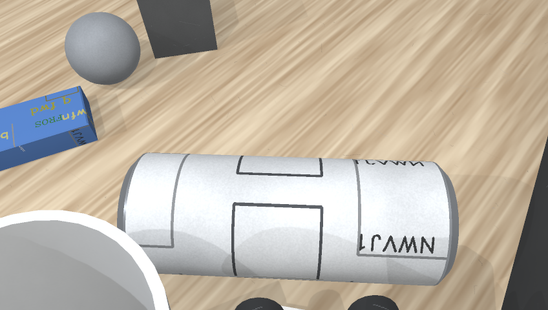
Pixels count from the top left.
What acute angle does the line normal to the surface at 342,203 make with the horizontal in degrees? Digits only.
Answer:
77
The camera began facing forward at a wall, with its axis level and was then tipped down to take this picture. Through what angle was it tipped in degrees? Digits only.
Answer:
55
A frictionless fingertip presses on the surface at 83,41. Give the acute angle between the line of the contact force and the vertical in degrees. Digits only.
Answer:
37
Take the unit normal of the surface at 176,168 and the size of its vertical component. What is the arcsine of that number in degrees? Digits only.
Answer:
73
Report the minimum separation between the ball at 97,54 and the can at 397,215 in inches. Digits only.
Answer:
3.1
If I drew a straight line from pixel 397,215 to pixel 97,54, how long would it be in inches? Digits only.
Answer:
7.3
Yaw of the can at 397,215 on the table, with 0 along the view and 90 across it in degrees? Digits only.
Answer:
85
